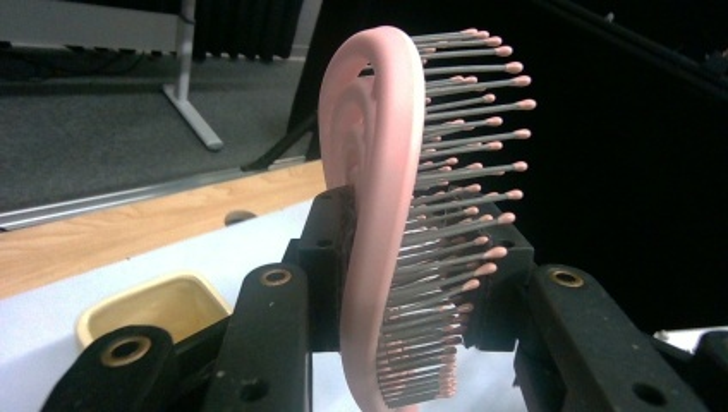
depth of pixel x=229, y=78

From the viewpoint of this photo, pixel x=229, y=78 is 2103 mm away.

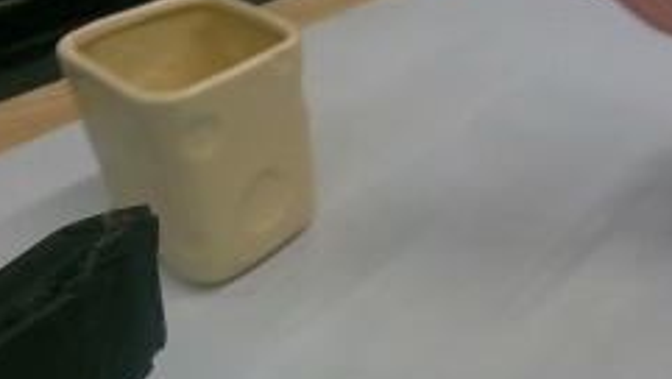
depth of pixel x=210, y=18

From the viewpoint of this photo, pixel x=210, y=18 is 306 mm away.

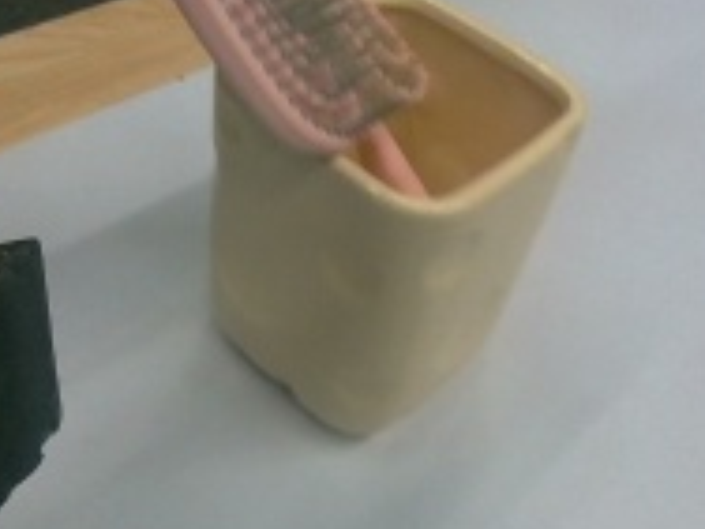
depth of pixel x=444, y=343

From the viewpoint of this photo, pixel x=444, y=343 is 243 mm away.

